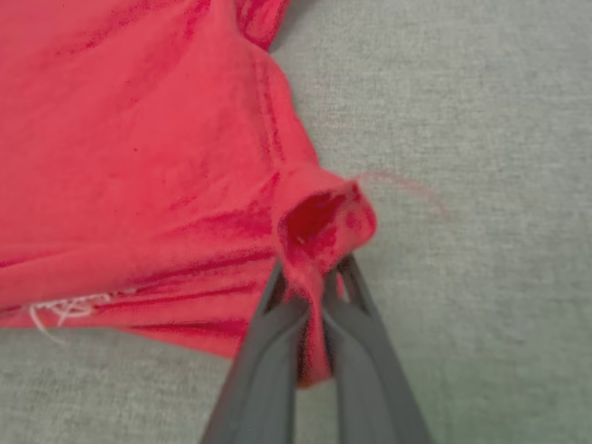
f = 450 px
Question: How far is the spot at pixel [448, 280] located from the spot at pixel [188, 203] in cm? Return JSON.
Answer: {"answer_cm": 8.3}

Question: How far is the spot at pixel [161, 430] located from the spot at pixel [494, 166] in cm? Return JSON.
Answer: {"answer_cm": 12.3}

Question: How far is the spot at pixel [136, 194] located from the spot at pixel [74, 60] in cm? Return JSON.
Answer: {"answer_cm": 8.8}

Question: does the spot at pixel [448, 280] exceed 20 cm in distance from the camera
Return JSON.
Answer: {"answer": false}

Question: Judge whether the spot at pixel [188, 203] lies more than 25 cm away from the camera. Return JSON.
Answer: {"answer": false}

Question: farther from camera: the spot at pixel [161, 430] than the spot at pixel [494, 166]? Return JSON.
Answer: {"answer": false}

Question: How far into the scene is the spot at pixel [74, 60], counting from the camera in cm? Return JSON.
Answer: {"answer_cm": 19.4}

